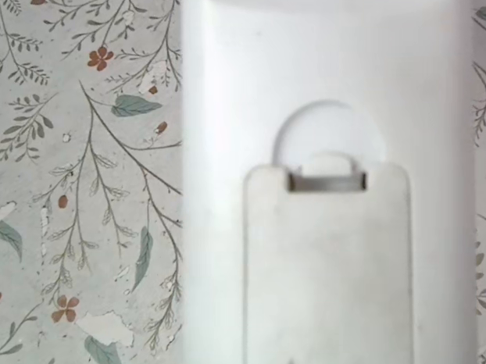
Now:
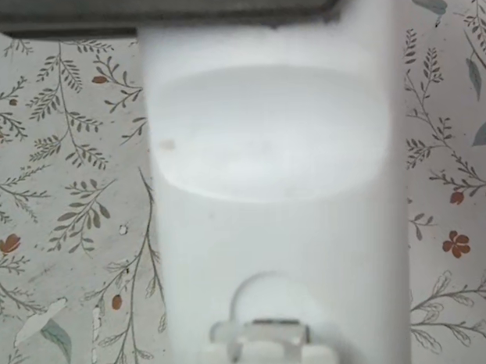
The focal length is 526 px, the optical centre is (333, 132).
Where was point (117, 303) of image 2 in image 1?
[63, 202]
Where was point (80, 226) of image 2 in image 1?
[26, 137]
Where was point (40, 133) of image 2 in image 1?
out of view
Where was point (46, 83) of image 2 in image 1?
out of view
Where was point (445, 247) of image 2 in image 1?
hidden
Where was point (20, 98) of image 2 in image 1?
out of view
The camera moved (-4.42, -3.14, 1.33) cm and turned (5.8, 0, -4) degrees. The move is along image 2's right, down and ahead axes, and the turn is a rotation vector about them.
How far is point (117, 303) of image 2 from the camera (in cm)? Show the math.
In image 1: (63, 202)
Lens distortion: small, but non-square pixels can throw off triangulation
Depth by eye ≈ 30.0 cm
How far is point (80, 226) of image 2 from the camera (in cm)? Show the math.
In image 1: (26, 137)
Lens distortion: small, but non-square pixels can throw off triangulation
Depth by eye ≈ 32.7 cm
